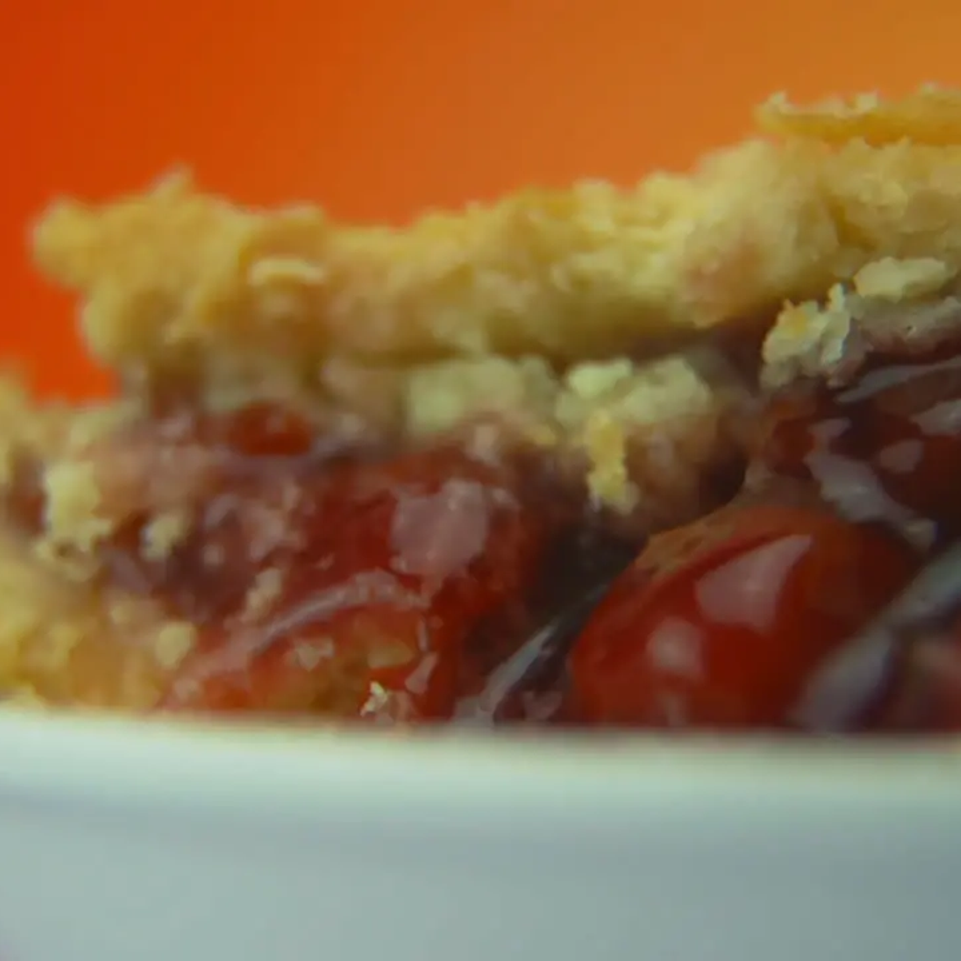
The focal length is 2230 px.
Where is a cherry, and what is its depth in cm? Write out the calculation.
Pixel: (375, 590)
Opposite edges: (164, 706), (530, 485)
Apparent size = sqrt((530 - 164)^2 + (706 - 485)^2) = 428 px
Physical size ≈ 2.1 cm
Distance = focal length * physical size / apparent size = 2230 * 2.1 / 428 = 10.9 cm
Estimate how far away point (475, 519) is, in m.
0.11
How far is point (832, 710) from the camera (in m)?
0.09
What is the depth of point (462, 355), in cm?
11.8
